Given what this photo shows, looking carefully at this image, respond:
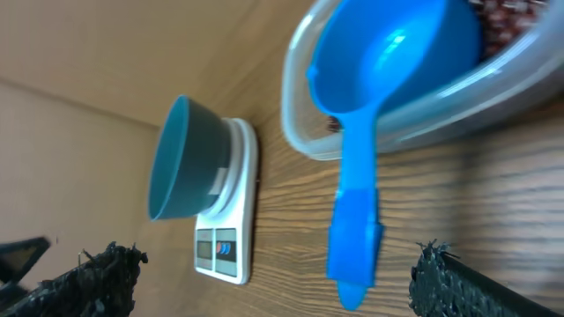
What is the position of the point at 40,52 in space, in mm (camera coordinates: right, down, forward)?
(-626, -274, 740)

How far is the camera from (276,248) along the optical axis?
0.30 metres

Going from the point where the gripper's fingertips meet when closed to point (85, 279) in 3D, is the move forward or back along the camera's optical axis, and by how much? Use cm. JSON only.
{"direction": "back", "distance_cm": 2.6}

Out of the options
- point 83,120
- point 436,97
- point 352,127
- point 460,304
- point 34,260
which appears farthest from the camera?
point 83,120

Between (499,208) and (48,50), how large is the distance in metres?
0.96

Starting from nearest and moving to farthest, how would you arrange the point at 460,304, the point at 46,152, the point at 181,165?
the point at 460,304 → the point at 181,165 → the point at 46,152

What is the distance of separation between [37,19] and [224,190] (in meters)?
0.65

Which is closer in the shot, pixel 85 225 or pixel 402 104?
pixel 402 104

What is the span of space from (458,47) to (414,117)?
37mm

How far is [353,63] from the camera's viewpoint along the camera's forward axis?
0.19 meters

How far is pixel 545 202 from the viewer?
0.433 ft

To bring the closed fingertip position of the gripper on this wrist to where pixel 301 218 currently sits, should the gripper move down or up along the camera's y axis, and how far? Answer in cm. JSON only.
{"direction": "down", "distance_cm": 2.5}

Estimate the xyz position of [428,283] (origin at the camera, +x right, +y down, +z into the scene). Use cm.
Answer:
(4.6, 3.9, 8.8)

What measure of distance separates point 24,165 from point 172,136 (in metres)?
0.79

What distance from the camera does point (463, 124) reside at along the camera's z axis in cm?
14.4

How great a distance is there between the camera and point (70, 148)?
0.98 meters

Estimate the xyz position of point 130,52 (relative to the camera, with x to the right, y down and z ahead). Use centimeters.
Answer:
(-37.4, -26.4, 71.5)

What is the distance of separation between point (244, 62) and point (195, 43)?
22.8 centimetres

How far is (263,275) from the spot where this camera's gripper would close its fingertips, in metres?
0.23

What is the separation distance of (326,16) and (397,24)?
0.05 metres

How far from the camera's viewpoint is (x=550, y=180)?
133mm

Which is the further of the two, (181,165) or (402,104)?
(181,165)

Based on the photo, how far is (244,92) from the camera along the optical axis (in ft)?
1.57

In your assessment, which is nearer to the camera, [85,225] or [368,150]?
[368,150]

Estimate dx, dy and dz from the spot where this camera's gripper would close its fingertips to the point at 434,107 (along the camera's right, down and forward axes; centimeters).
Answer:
(6.1, -5.4, 1.7)

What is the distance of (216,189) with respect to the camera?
34.6 cm

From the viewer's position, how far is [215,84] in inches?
24.78
